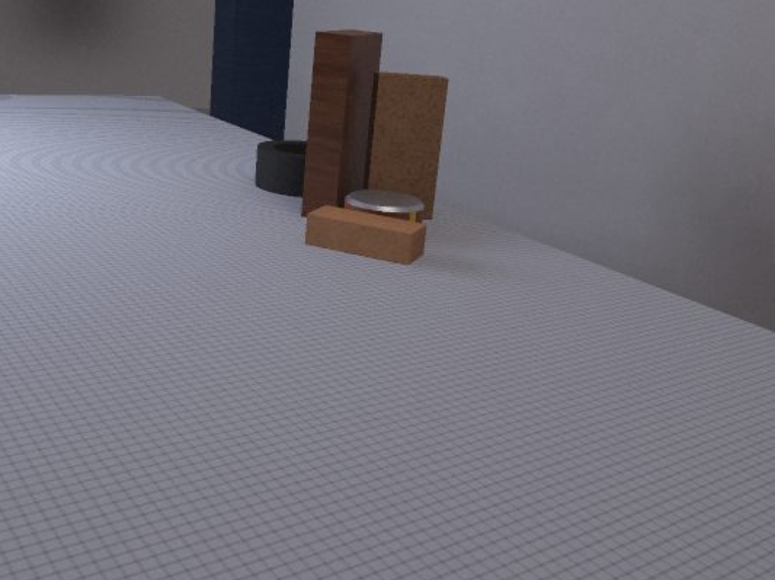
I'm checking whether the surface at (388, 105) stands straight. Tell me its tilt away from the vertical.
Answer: about 0 degrees
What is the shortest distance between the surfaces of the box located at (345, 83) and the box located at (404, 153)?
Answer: about 0.9 cm
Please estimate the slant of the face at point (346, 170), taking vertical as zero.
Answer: about 0 degrees
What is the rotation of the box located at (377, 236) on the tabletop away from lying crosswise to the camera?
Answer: about 20 degrees
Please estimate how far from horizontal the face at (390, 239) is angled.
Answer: about 90 degrees
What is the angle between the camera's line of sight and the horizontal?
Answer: about 19 degrees
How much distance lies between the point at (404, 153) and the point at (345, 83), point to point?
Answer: about 11.3 cm
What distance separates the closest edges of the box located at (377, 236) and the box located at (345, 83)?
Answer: about 5.4 cm
